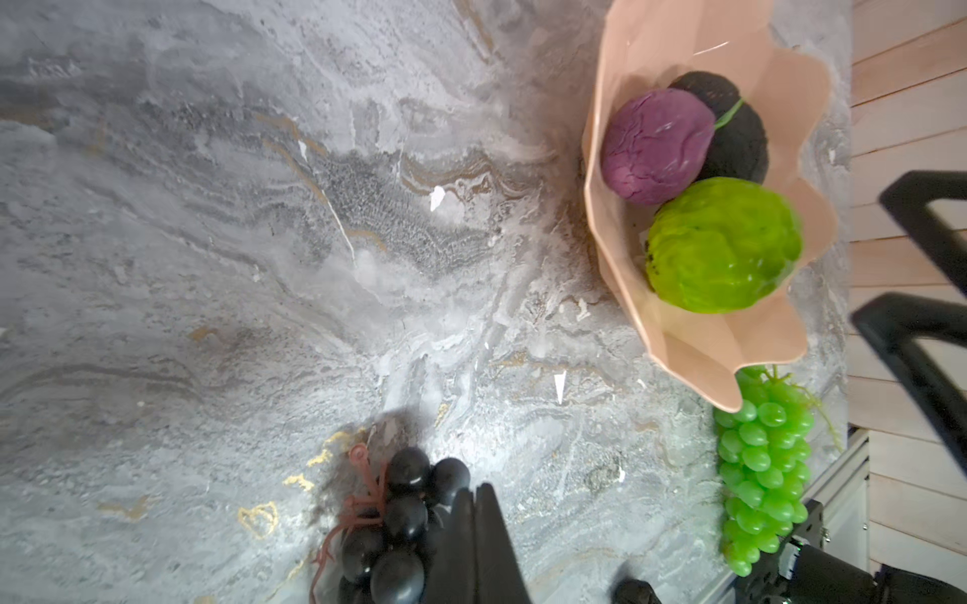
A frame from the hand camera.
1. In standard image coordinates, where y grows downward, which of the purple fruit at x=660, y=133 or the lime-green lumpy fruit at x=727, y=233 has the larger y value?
the lime-green lumpy fruit
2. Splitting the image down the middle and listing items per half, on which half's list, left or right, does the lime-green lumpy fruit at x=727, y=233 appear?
right
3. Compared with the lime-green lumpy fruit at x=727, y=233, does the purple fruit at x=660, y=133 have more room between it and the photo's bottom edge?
yes
